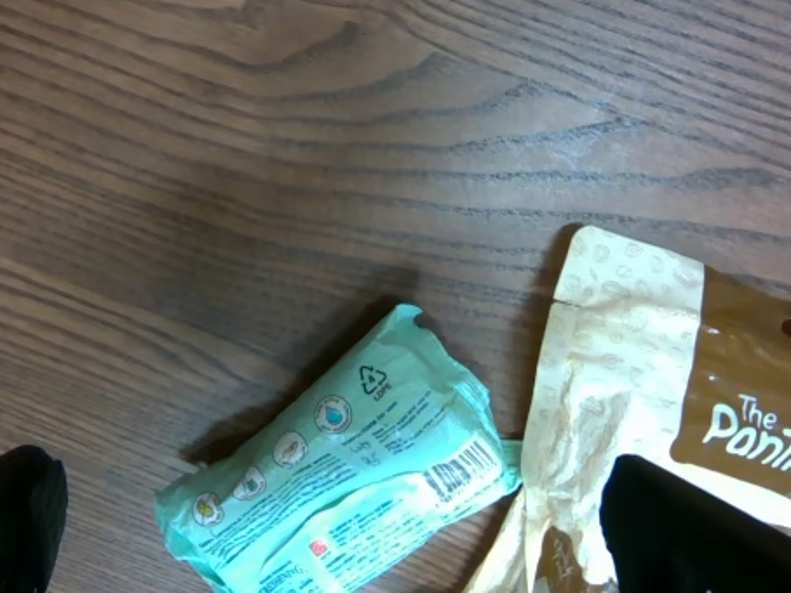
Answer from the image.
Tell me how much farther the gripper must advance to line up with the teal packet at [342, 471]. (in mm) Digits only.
76
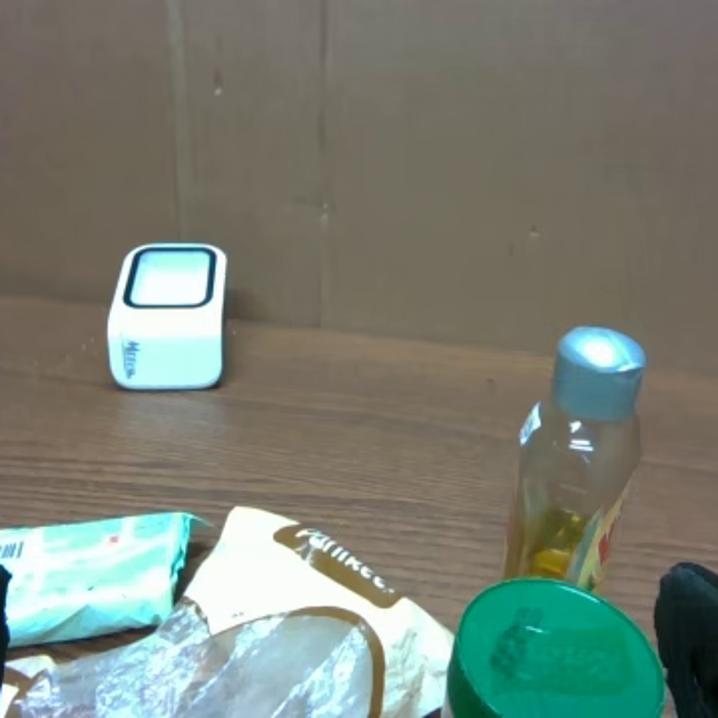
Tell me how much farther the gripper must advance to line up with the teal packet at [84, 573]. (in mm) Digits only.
166
